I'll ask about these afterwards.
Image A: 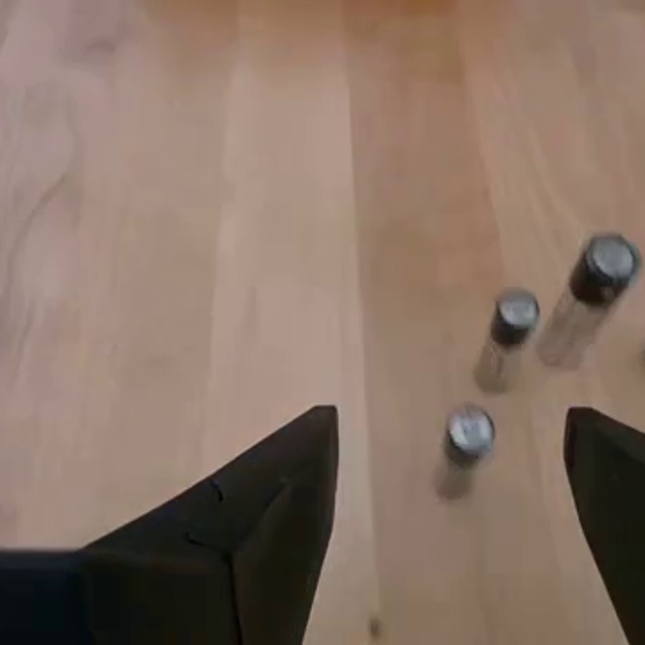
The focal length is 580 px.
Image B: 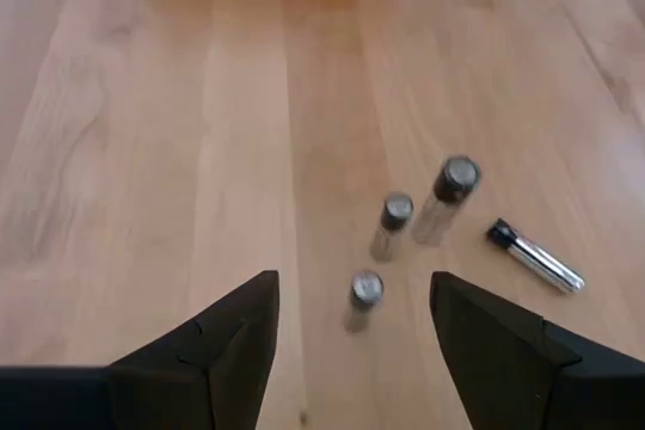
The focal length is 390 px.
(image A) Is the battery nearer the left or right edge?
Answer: right
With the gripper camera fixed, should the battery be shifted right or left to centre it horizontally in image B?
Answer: left
